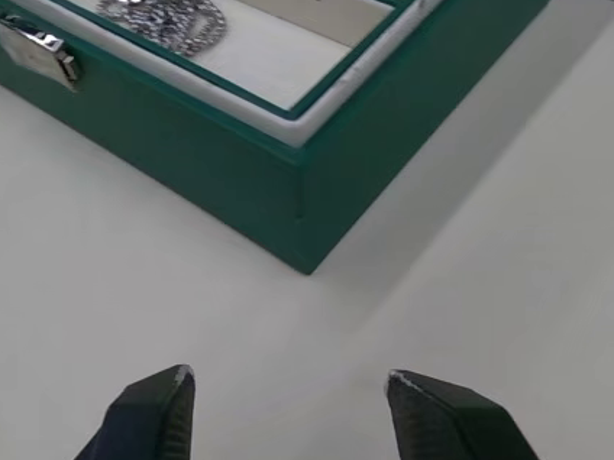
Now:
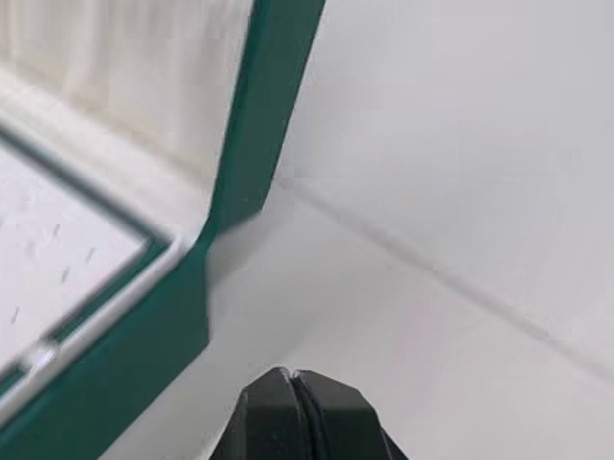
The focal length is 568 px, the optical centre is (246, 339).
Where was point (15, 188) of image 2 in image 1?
out of view
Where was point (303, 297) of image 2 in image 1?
out of view
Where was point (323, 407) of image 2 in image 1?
on the gripper
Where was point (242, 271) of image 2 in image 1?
out of view
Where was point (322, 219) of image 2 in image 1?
out of view
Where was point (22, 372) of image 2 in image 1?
out of view
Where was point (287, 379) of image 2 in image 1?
on the gripper
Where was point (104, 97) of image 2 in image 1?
out of view
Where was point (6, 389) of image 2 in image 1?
out of view
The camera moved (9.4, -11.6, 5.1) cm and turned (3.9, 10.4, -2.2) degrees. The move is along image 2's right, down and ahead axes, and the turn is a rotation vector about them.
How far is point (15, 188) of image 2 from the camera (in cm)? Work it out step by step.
Match in image 1: out of view, so can't triangulate
Estimated depth ≈ 15.9 cm
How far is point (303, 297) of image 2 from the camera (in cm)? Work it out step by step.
Match in image 1: out of view, so can't triangulate
Estimated depth ≈ 21.9 cm
